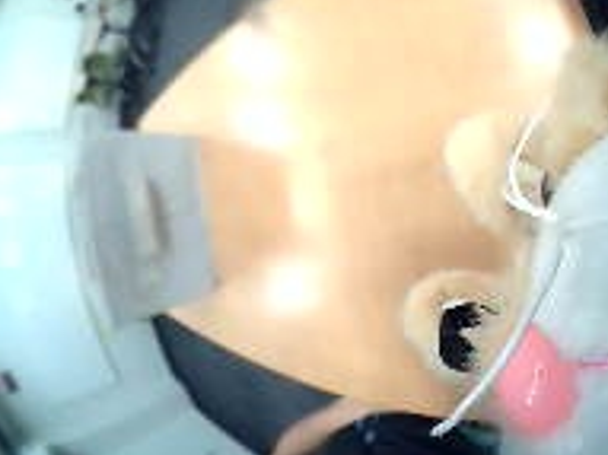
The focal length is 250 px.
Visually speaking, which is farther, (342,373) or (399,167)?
(342,373)

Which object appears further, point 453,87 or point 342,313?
point 342,313

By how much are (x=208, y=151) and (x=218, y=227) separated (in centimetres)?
10.3

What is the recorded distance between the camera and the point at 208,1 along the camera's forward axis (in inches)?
47.99

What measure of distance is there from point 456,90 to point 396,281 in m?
0.158

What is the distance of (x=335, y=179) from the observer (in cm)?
21.4

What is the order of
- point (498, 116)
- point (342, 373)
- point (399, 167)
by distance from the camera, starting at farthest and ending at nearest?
point (342, 373), point (399, 167), point (498, 116)

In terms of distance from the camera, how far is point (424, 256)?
0.185m

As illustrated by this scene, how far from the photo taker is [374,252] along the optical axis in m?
0.208

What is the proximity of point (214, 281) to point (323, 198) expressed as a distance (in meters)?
0.201

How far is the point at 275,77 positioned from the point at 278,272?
0.690 feet

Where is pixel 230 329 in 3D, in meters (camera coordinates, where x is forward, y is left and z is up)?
(0.346, 0.103, -0.151)

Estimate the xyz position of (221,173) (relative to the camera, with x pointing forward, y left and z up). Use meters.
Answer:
(0.297, 0.105, 0.066)

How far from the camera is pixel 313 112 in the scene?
0.696 feet

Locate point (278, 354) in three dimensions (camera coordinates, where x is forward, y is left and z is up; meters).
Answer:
(0.299, 0.030, -0.161)

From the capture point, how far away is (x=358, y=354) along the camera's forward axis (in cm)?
23.6

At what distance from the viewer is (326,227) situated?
0.749ft

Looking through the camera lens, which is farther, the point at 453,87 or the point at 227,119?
the point at 227,119

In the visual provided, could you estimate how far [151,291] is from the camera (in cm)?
25.2

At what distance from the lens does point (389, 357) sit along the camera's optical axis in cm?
21.8

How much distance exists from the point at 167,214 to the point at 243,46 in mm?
230

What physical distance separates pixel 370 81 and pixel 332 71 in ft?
0.129

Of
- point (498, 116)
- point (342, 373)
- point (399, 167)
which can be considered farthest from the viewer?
point (342, 373)
